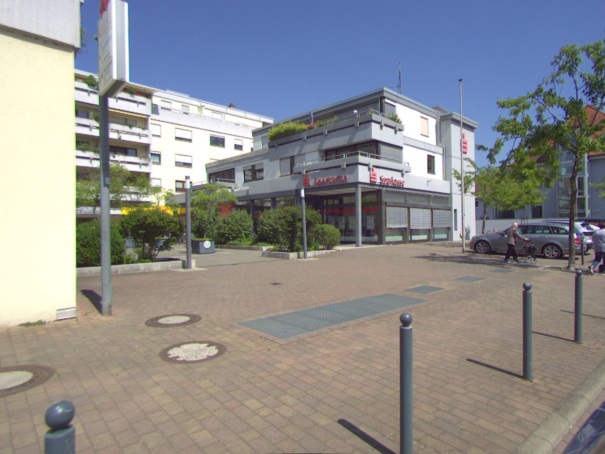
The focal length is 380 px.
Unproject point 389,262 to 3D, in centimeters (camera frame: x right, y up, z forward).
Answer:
(317, -125, 1358)

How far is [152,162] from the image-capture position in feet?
125

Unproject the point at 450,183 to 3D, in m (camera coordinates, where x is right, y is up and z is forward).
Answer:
(11.26, 3.18, 28.26)

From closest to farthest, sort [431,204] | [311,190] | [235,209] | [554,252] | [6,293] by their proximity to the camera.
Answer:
[6,293]
[554,252]
[311,190]
[431,204]
[235,209]

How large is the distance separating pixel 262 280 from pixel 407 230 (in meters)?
16.6

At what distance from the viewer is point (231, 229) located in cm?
2604

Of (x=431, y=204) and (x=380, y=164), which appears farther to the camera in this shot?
(x=431, y=204)

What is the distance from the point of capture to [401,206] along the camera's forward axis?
76.4 feet

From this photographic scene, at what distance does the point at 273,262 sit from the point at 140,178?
27919mm

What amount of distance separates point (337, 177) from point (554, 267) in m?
11.9

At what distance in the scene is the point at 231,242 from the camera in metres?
25.3

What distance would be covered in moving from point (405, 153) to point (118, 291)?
20.9 metres

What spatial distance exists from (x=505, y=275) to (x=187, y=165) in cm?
3959

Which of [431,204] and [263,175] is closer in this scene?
[431,204]

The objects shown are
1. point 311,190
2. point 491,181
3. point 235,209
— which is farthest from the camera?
point 235,209

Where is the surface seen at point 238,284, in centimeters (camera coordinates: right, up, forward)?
(-147, -129, 876)

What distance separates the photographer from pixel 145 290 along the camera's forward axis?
26.3 ft

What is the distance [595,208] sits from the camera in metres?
33.1

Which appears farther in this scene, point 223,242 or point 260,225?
point 223,242

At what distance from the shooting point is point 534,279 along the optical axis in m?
9.87

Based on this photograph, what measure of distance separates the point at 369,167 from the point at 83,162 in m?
25.4

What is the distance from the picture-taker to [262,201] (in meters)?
30.9

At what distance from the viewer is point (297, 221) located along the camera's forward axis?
17329 millimetres
